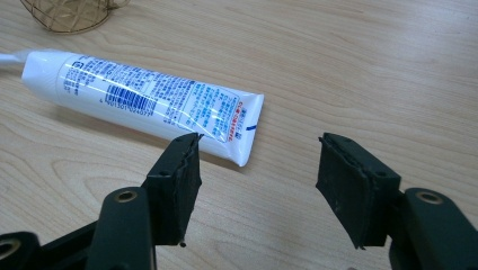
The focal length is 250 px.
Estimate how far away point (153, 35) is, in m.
0.239
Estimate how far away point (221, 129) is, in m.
0.156
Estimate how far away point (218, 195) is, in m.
0.147
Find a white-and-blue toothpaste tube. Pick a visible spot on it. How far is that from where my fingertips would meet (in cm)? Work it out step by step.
Where the fingertips would meet: at (257, 149), depth ≈ 11.2 cm
White-and-blue toothpaste tube: at (141, 93), depth ≈ 15.2 cm
Forward = object depth - fingertip depth = 15.2 - 11.2 = 4.0 cm
Right of the fingertips ≈ -6.9 cm
Down from the fingertips ≈ -3.2 cm
Straight-line distance = sqrt(forward^2 + right^2 + down^2) = sqrt(4.0^2 + (-6.9)^2 + (-3.2)^2) = 8.6 cm
